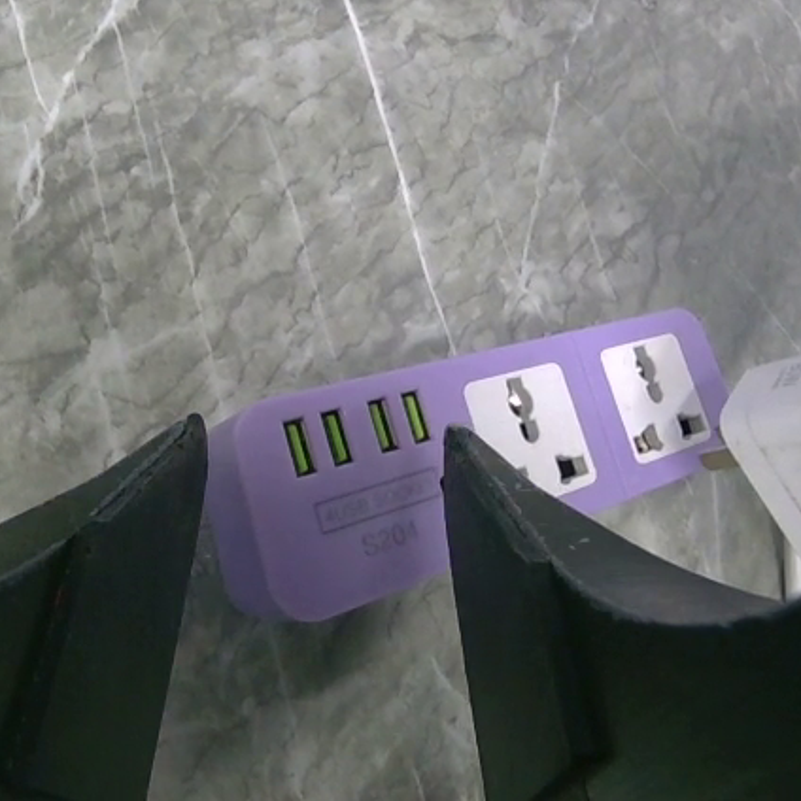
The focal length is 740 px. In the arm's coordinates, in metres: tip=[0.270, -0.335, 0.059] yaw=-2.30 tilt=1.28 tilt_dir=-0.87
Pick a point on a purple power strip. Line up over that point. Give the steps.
Purple power strip: pixel (327, 541)
Spot straight below the gripper: (296, 455)
Error right in the picture ~ 0.008 m
Error up in the picture ~ -0.018 m
Picture right, in the arm's axes = (cos(yaw), sin(yaw)) = (cos(-2.30), sin(-2.30)) = (-0.666, -0.746)
Picture up, in the arm's axes = (-sin(yaw), cos(yaw)) = (0.746, -0.666)
Move = error right * picture right + error up * picture up = 0.008 * (-0.666, -0.746) + (-0.018) * (0.746, -0.666) = (-0.019, 0.006) m
Goal = tip + move = (0.270, -0.335) + (-0.019, 0.006) = (0.251, -0.329) m
Distance to move = sqrt((-0.019)**2 + 0.006**2) = 0.01992 m
Lined up before the move (within 0.02 m)? 0.01992 < 0.02, so yes
